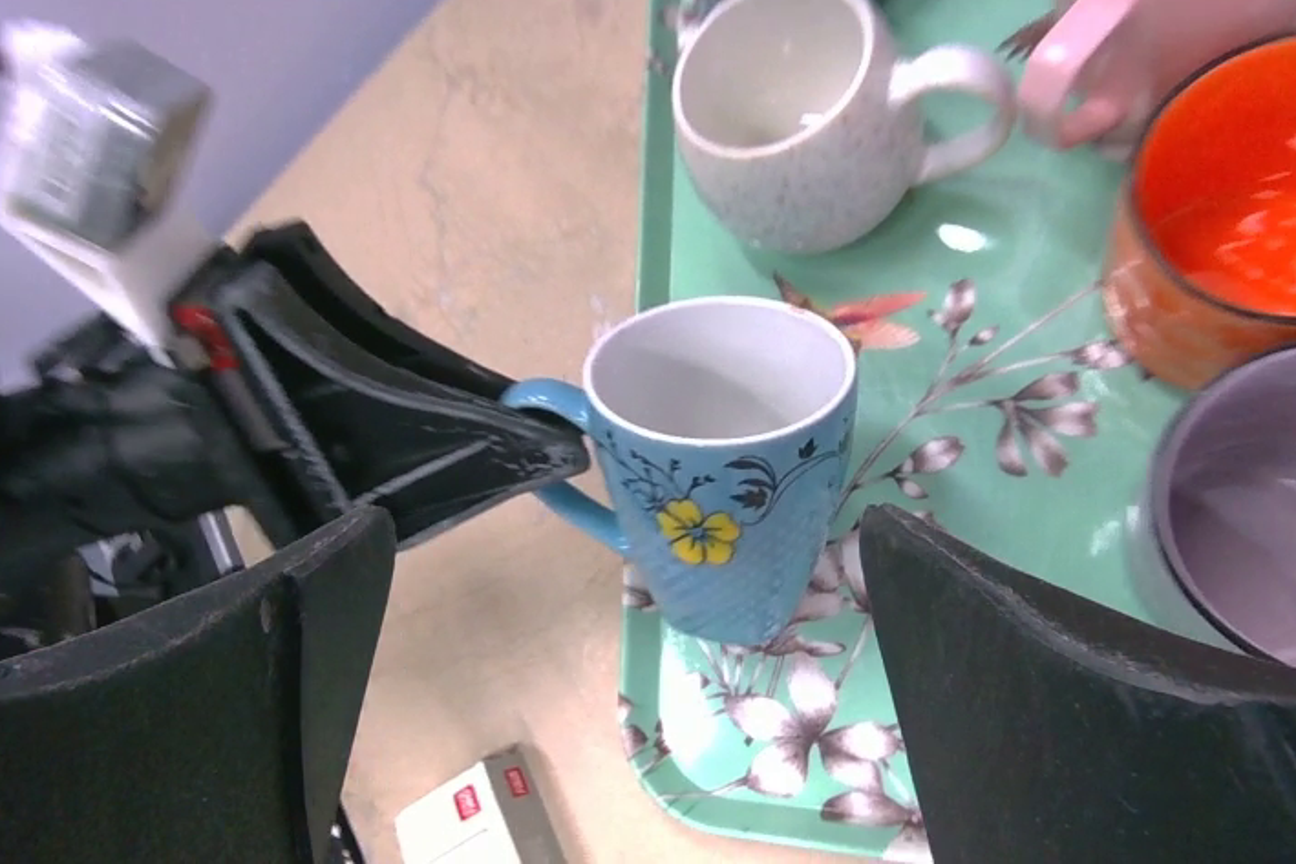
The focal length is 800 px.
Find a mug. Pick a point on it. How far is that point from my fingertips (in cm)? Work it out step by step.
Where the fingertips would meet: pixel (625, 519), depth ≈ 15.0 cm
Mug: pixel (722, 472), depth ≈ 21.1 cm
Forward = object depth - fingertip depth = 21.1 - 15.0 = 6.1 cm
Right of the fingertips ≈ 2.5 cm
Down from the fingertips ≈ -0.6 cm
Total distance = √(forward² + right² + down²) = √(6.1² + 2.5² + (-0.6)²) = 6.6 cm
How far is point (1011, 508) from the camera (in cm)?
30.0
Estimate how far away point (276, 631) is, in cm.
10.0
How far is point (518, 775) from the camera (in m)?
0.354
